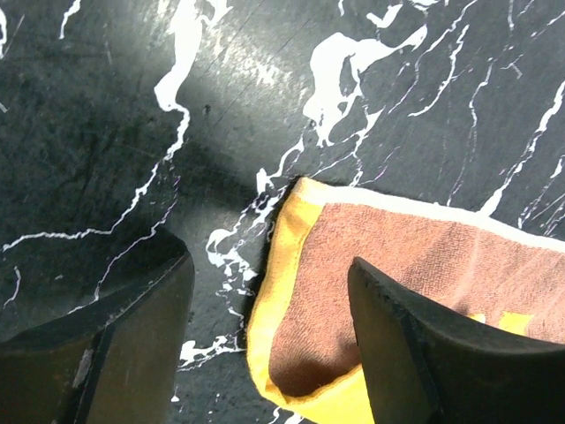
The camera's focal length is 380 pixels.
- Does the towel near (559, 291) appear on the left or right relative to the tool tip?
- Right
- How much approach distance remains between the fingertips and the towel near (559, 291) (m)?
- 0.055 m
